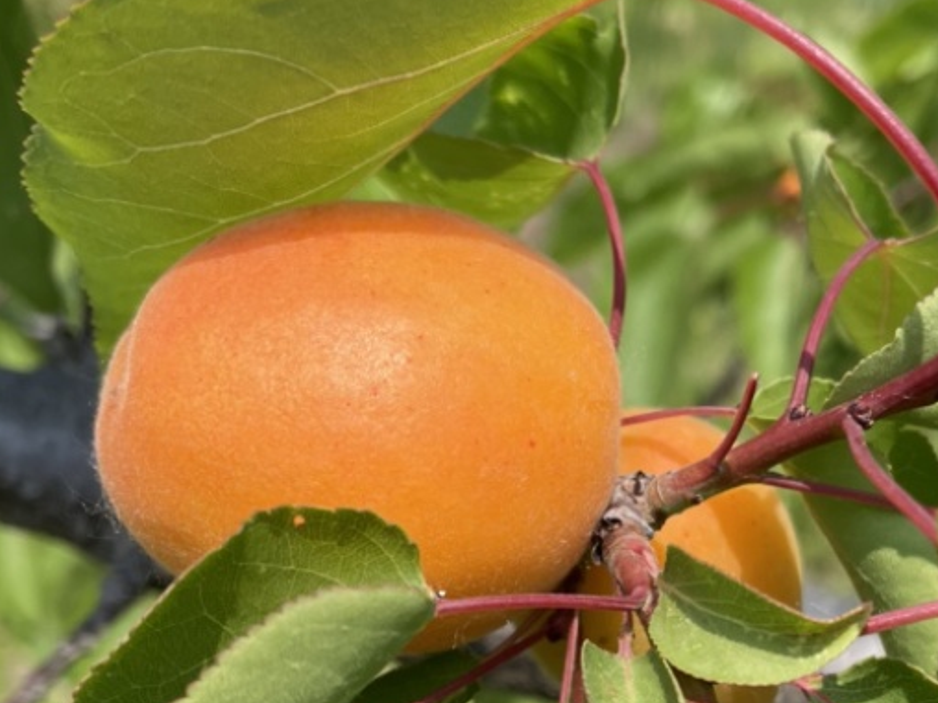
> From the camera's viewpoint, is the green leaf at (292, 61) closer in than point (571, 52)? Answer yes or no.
yes
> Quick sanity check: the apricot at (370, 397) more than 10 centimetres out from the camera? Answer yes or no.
yes
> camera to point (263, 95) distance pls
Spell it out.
twenty-one centimetres
